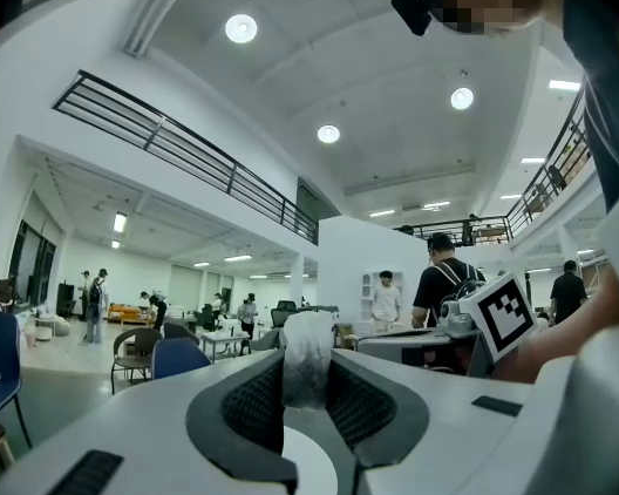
Query: If I'm looking through this camera, how far away is pixel x=226, y=120 (metres)?
Result: 3.63 meters
Query: If I'm looking through this camera, how far away is pixel x=398, y=264 (metres)?
Result: 4.46 meters
Query: If I'm looking through this camera, how far away is pixel x=454, y=165 (metres)?
Result: 6.60 meters
Query: If I'm looking through this camera, how far away is pixel x=335, y=188 (metres)?
Result: 8.14 meters
Query: If I'm looking through this camera, how far away is pixel x=374, y=296 (metres)?
Result: 4.37 meters
